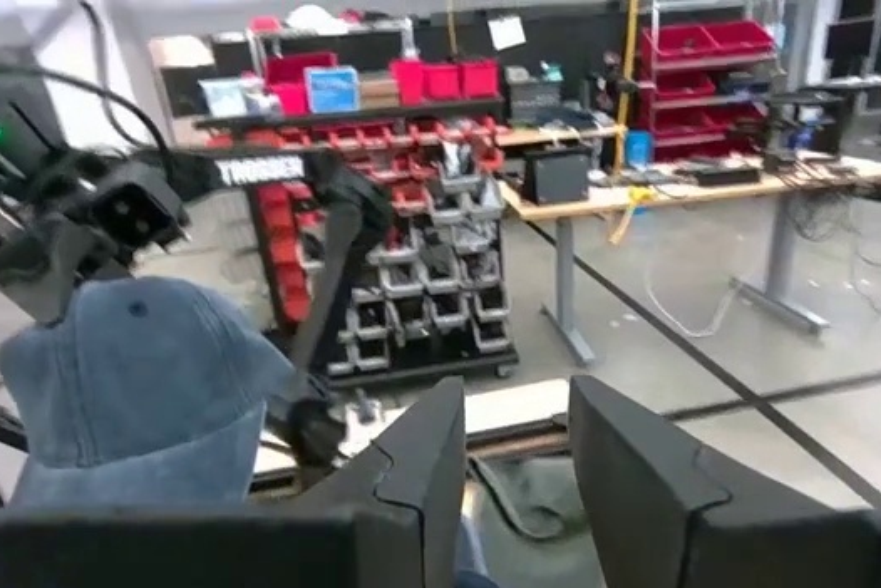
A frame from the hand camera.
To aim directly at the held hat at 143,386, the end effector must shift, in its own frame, down.
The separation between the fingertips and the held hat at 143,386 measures 28.7cm.
